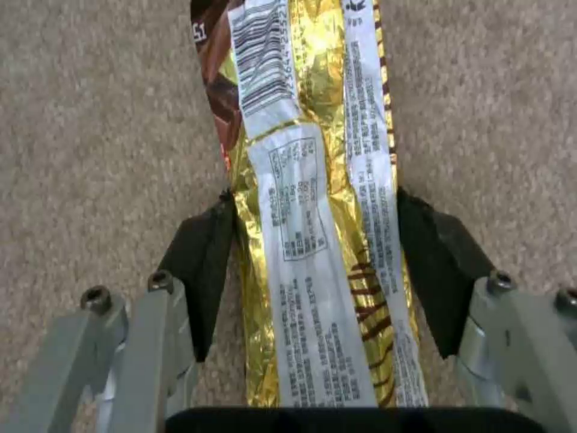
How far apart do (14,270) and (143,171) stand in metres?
0.07

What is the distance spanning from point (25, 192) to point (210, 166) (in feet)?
0.28

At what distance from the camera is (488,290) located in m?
0.08

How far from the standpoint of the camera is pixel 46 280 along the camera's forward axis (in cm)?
12.8

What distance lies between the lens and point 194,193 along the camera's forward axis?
0.13 m

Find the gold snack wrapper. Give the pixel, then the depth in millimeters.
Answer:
(313, 181), 108 millimeters

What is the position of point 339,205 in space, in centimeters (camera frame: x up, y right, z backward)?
(0.3, 1.9, -10.7)

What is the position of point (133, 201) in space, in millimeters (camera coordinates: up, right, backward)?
(5, -69, -130)

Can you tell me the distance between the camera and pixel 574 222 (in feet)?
0.41

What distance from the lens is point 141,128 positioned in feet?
0.43

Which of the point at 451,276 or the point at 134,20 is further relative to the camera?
the point at 134,20

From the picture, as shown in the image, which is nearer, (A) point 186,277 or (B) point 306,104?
(A) point 186,277

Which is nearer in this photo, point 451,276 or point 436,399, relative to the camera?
point 451,276

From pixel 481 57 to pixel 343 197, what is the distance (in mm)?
87

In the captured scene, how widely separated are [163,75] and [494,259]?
15.9cm

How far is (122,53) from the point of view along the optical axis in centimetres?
13.5

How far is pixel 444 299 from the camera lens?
0.09 m

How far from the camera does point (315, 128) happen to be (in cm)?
11.0
